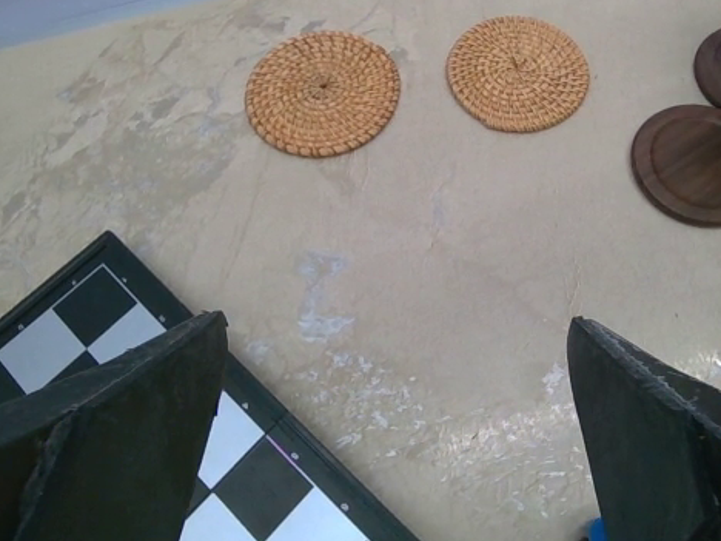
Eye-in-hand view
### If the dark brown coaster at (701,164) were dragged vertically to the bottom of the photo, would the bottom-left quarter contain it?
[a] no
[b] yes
[a]

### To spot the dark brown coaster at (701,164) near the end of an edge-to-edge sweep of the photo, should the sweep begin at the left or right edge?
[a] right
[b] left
[b]

